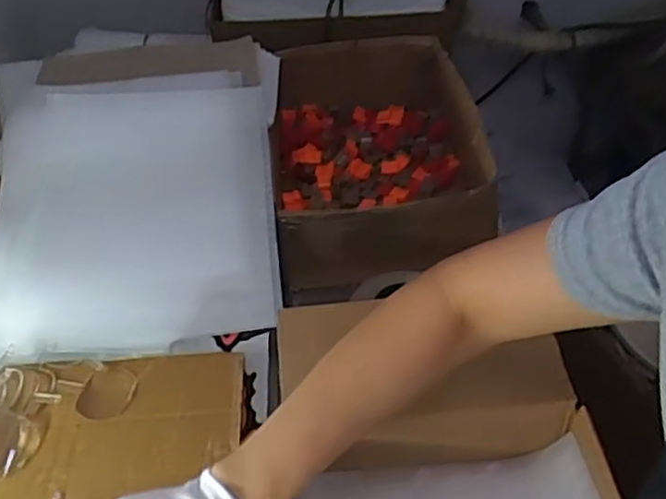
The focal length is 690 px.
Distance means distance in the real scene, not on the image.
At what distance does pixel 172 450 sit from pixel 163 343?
0.354 ft

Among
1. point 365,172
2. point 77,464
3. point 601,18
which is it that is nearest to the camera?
point 77,464

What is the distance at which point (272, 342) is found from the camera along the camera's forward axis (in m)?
0.655

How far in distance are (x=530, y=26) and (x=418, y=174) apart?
100.4 centimetres

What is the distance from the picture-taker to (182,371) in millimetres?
619

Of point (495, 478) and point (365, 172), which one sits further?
point (365, 172)

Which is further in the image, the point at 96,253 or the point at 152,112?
the point at 152,112

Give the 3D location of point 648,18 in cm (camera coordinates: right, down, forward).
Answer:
(89.2, -65.2, 195.1)

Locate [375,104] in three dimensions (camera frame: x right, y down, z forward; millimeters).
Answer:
(74, -252, 1204)

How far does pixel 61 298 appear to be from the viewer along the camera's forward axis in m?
0.670

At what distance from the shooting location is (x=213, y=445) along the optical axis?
56.5 cm

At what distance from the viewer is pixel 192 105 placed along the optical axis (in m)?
0.870

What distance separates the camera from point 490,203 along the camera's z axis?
82.5 cm

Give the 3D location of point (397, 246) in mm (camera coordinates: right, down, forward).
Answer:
(78, -3, 831)

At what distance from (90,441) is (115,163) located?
35.3cm

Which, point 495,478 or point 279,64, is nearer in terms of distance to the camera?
point 495,478

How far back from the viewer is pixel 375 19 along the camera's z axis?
4.478ft

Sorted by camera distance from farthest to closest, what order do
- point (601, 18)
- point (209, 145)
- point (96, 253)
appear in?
point (601, 18), point (209, 145), point (96, 253)

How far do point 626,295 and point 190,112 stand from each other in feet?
2.052

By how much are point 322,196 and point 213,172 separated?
0.262m

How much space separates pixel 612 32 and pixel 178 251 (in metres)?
1.657

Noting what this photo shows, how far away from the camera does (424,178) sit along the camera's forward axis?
3.490 feet

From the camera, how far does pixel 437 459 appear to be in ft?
1.980
